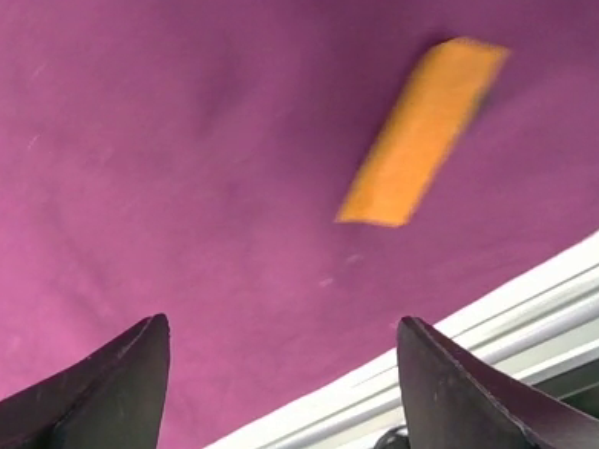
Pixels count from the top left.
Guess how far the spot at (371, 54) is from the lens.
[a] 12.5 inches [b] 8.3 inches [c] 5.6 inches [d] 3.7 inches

c

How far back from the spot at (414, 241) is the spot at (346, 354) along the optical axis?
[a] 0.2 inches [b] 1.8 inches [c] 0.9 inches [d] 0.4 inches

b

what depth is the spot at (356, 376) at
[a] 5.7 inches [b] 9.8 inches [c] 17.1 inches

b

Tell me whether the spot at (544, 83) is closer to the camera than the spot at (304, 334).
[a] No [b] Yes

b

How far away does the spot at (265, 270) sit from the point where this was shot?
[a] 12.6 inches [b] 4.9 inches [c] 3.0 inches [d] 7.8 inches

d

